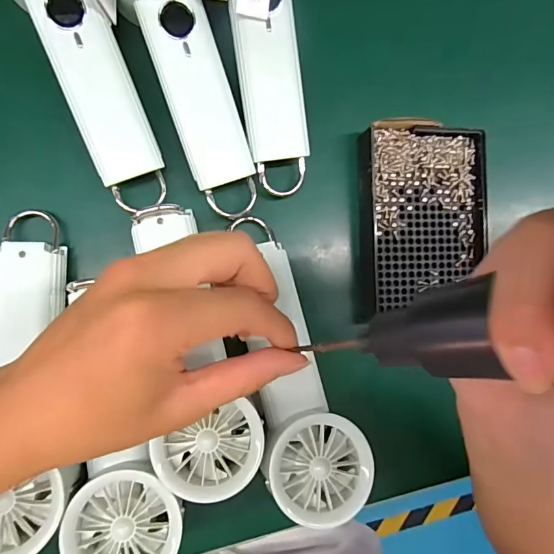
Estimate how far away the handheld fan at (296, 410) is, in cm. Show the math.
Edge pixels: (230, 223), (357, 514)
Actual span ≈ 20.4 cm
Apparent span = sqrt((357 - 230)^2 + (514 - 223)^2) = 318 px
Focal length ≈ 430 px
Distance from the camera = focal length * actual span / apparent span = 430 * 20.4 / 318 = 27.6 cm
